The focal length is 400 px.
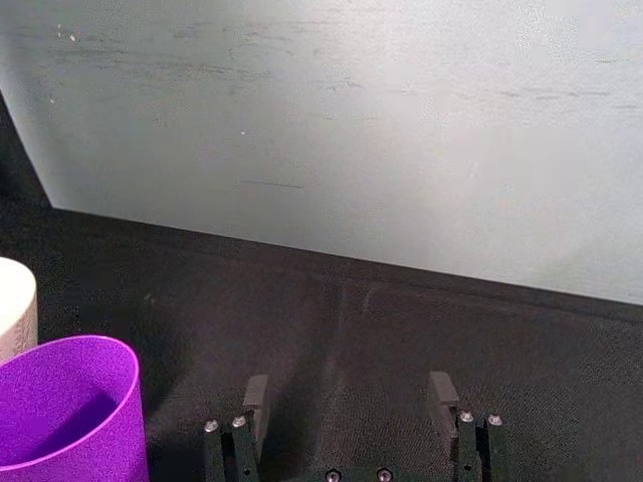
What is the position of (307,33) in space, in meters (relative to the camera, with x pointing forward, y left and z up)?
(0.605, 0.020, 0.320)

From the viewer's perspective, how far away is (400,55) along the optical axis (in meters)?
0.59

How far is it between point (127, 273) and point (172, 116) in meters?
0.45

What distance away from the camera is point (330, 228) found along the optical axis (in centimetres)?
75.3

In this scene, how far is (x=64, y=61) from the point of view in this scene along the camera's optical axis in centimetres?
73.4

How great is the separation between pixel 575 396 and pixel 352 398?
6.26 inches

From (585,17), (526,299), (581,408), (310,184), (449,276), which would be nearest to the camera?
(581,408)

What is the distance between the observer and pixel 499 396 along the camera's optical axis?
0.895 feet

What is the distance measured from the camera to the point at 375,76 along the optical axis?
1.997 ft

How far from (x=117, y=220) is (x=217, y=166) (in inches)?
12.03

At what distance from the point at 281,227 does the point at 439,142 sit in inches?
13.06

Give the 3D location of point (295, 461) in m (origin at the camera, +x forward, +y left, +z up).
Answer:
(0.233, 0.015, -0.130)

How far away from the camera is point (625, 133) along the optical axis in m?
0.56

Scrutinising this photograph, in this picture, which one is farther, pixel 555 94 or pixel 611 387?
pixel 555 94

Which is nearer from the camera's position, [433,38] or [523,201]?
[433,38]

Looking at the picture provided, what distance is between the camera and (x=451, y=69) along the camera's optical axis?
57.9 cm

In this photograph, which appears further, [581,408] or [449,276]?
[449,276]

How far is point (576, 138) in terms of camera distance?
579 mm

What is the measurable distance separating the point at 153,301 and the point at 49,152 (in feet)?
2.33

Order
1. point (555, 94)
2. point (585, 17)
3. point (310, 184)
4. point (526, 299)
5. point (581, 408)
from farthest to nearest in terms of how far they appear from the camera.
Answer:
point (310, 184) > point (555, 94) > point (585, 17) > point (526, 299) > point (581, 408)

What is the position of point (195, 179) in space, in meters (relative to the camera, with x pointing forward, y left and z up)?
(0.778, 0.247, 0.123)

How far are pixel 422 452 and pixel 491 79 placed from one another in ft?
1.73

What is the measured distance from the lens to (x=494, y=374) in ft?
0.95
